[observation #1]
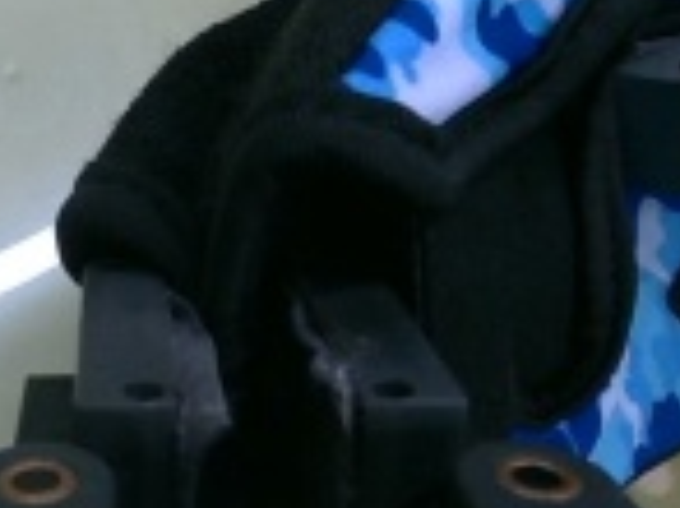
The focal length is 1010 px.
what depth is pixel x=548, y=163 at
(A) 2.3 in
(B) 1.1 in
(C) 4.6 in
(C)

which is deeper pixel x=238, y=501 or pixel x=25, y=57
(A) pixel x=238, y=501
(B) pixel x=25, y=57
(B)

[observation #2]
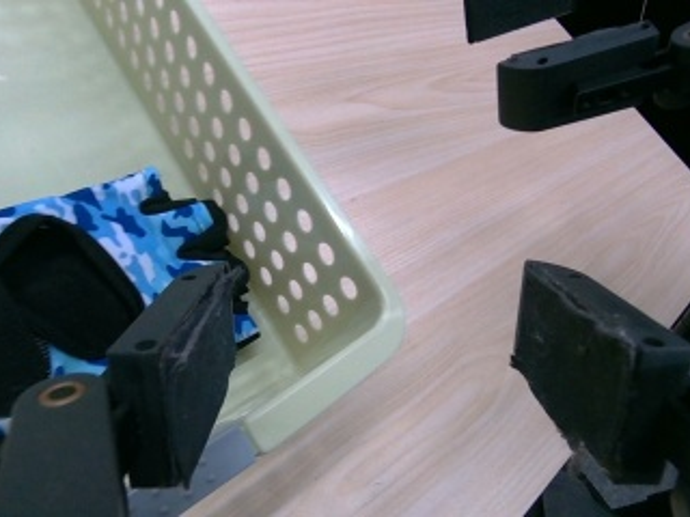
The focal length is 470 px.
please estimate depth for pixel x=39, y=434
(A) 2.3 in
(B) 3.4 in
(A)

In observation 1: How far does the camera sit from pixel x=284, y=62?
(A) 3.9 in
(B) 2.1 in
(A)

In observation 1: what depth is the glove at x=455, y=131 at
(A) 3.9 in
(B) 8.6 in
(A)

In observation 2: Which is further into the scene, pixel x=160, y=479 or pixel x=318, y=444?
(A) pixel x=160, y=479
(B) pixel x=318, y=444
(B)

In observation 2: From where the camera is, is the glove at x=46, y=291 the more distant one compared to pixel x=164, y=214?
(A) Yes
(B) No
(B)

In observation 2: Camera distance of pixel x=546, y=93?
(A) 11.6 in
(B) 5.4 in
(B)

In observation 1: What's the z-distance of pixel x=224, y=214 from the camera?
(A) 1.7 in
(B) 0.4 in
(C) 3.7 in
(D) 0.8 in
(C)

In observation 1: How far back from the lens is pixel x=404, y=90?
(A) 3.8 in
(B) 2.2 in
(A)

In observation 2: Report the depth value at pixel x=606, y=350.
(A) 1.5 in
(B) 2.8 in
(B)

